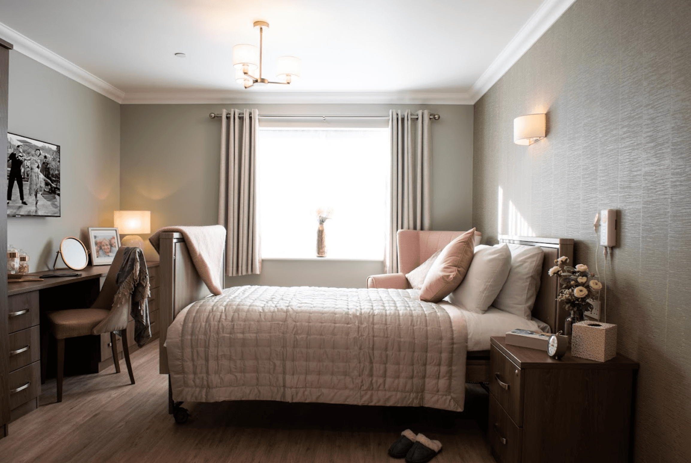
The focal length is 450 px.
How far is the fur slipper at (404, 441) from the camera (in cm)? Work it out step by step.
Edge pixels: (411, 430), (394, 457)
Actual size across the line of sight ≈ 16.3 cm
Size in pixels = √((411 - 394)² + (457 - 430)²) = 32 px
Depth = focal length × actual size / size in pixels = 450 × 16.3 / 32 = 229.2 cm
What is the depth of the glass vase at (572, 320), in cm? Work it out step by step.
Edge pixels: (579, 313), (564, 334)
Actual size across the line of sight ≈ 12.6 cm
Size in pixels = √((579 - 564)² + (334 - 313)²) = 26 px
Depth = focal length × actual size / size in pixels = 450 × 12.6 / 26 = 218.1 cm
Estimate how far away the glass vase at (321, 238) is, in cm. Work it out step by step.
Edge pixels: (321, 223), (321, 257)
Actual size across the line of sight ≈ 37.1 cm
Size in pixels = 257 - 223 = 34 px
Depth = focal length × actual size / size in pixels = 450 × 37.1 / 34 = 491.0 cm
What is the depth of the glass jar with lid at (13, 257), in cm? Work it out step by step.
Edge pixels: (12, 245), (12, 273)
Actual size across the line of sight ≈ 20.4 cm
Size in pixels = 273 - 245 = 28 px
Depth = focal length × actual size / size in pixels = 450 × 20.4 / 28 = 327.9 cm
